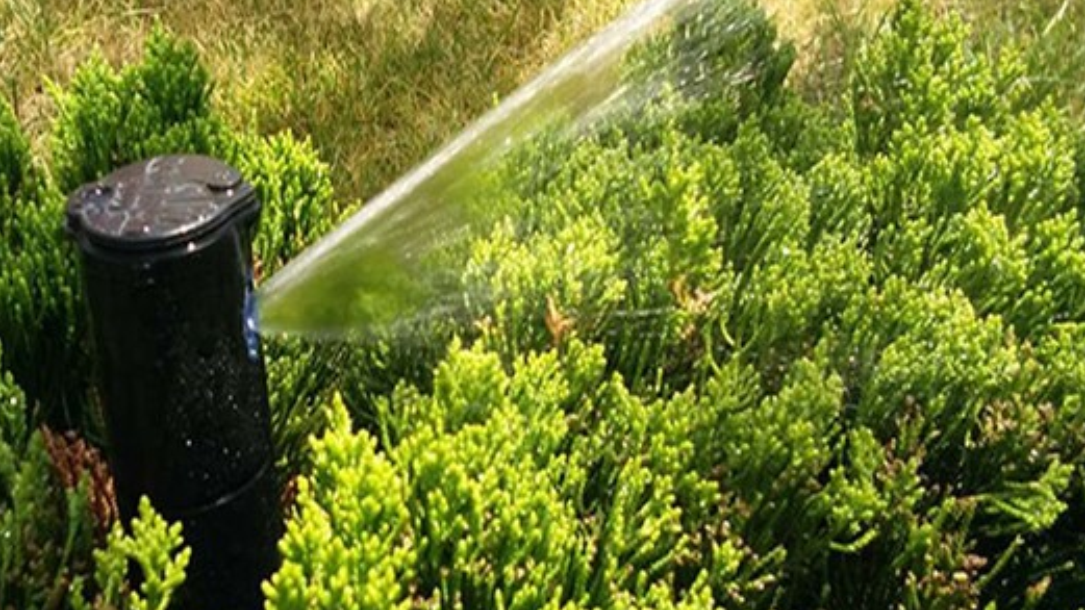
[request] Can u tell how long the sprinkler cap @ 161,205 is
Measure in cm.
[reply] It measures roughly 5.1 cm.
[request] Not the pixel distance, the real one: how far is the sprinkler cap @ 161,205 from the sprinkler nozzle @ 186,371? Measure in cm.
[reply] Somewhere around 4.6 cm.
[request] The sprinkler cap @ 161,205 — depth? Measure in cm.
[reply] Estimated at 55.2 cm.
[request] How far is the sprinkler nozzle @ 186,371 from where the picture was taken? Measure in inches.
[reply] The sprinkler nozzle @ 186,371 sits about 22.2 in away.
